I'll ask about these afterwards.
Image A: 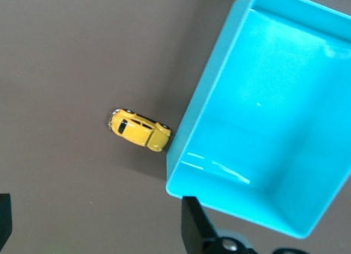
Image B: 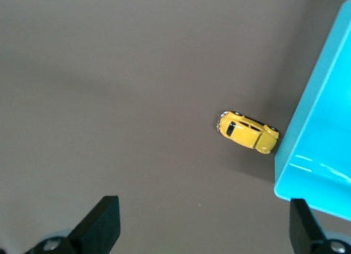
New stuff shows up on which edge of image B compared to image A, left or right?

left

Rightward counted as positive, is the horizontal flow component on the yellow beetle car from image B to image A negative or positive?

negative

